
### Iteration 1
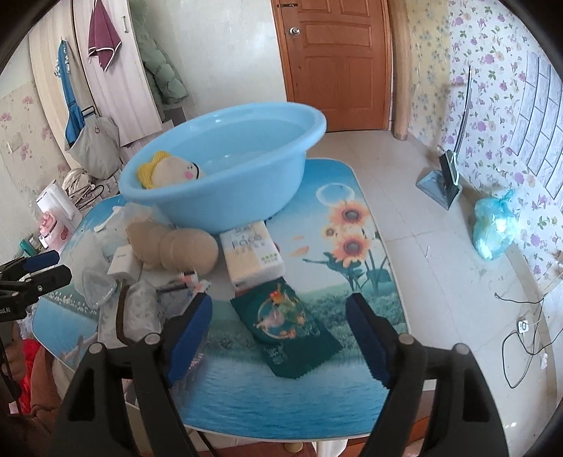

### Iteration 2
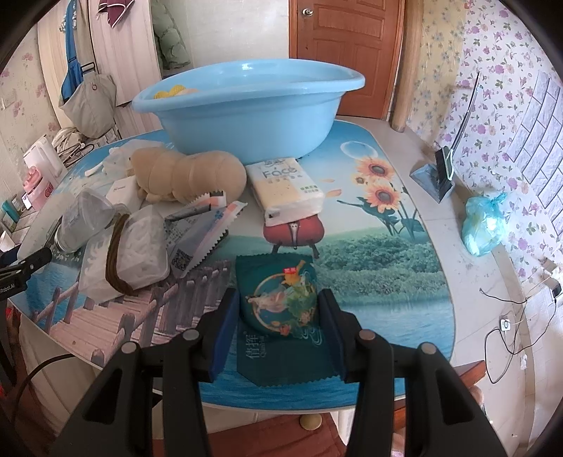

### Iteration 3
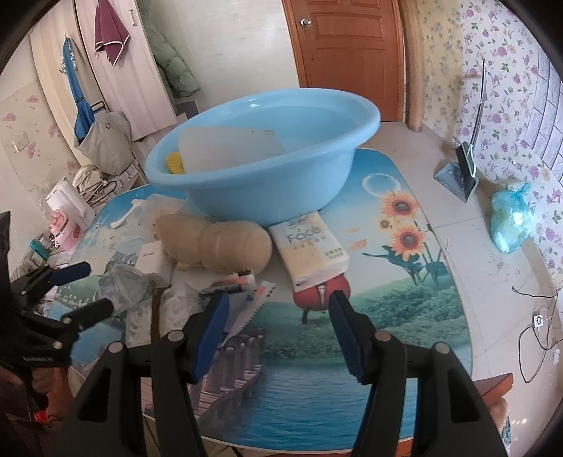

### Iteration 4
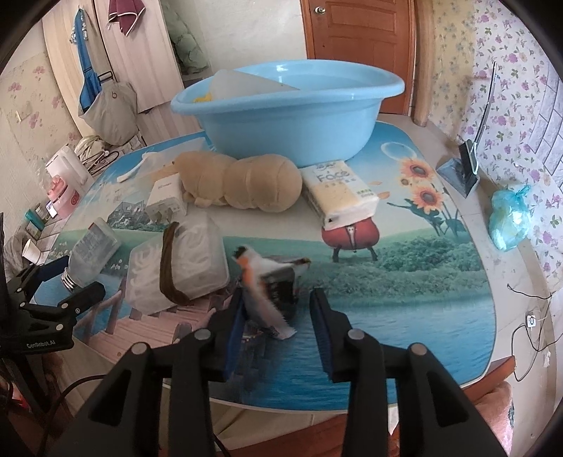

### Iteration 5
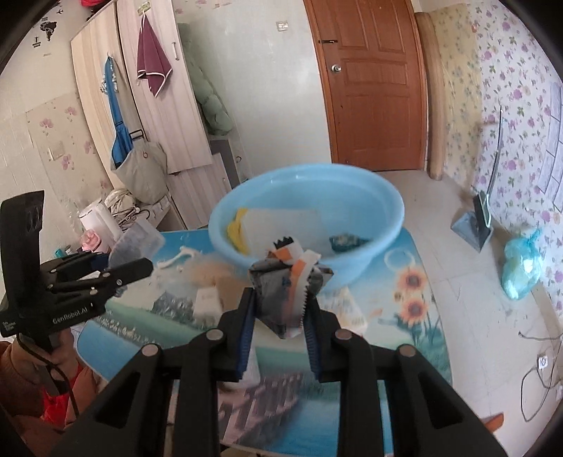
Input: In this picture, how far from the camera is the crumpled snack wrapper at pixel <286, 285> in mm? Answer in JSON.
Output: {"result_mm": 105}
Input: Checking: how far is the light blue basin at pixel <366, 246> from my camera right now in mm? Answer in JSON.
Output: {"result_mm": 178}
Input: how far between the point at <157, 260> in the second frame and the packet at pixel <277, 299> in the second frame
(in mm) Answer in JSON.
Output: {"result_mm": 76}
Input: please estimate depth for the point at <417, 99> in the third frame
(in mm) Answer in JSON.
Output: {"result_mm": 1122}
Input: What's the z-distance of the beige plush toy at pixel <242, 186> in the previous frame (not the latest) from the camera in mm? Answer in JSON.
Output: {"result_mm": 150}
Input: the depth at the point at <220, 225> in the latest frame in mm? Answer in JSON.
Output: {"result_mm": 264}
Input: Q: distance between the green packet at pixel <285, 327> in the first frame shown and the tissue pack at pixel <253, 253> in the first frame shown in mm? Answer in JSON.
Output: {"result_mm": 67}
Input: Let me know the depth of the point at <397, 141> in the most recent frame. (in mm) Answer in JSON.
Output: {"result_mm": 1424}
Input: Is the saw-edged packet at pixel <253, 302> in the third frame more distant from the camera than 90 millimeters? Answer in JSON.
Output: {"result": true}
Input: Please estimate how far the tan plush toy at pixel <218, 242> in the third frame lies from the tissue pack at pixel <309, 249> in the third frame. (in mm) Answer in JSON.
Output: {"result_mm": 68}
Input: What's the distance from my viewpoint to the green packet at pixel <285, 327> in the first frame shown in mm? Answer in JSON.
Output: {"result_mm": 149}
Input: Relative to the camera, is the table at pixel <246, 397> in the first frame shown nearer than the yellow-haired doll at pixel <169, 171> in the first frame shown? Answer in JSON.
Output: {"result": true}
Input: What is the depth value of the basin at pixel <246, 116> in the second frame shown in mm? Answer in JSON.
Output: {"result_mm": 136}
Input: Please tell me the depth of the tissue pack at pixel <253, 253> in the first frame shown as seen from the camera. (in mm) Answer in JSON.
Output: {"result_mm": 182}
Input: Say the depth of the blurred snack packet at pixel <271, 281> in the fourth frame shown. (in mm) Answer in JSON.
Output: {"result_mm": 106}
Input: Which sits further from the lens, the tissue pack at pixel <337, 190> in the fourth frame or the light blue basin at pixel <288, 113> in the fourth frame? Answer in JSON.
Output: {"result": "tissue pack"}
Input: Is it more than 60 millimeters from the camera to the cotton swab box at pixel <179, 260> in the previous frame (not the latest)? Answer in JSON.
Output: {"result": true}
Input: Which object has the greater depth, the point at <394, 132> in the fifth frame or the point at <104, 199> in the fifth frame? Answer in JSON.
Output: {"result": "point at <394, 132> in the fifth frame"}
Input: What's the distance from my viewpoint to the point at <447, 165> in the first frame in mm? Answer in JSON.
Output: {"result_mm": 883}
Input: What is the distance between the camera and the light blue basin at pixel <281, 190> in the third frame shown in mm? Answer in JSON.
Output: {"result_mm": 155}
